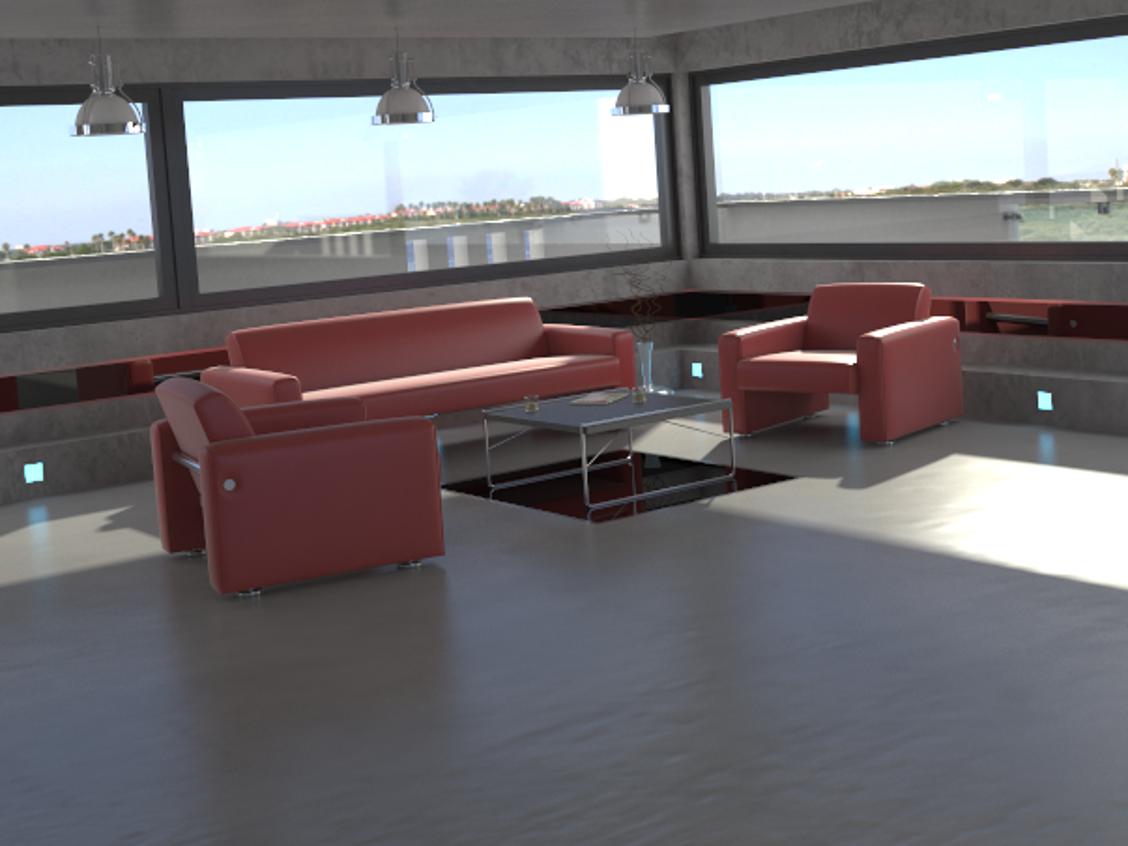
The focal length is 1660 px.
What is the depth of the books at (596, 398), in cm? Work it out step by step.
Endpoints: (570, 402), (630, 395)
Real size ≈ 34.1 cm
Apparent size = √((630 - 570)² + (402 - 395)²) = 60 px
Depth = focal length × real size / apparent size = 1660 × 34.1 / 60 = 943.4 cm
